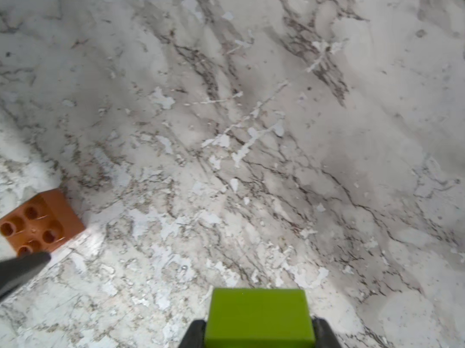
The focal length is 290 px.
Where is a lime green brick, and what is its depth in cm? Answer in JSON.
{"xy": [259, 336], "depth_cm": 8.0}
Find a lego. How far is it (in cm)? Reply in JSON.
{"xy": [44, 222], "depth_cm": 16.9}
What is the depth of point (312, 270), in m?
0.216
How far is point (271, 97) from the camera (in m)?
0.201
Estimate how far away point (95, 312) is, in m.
0.200
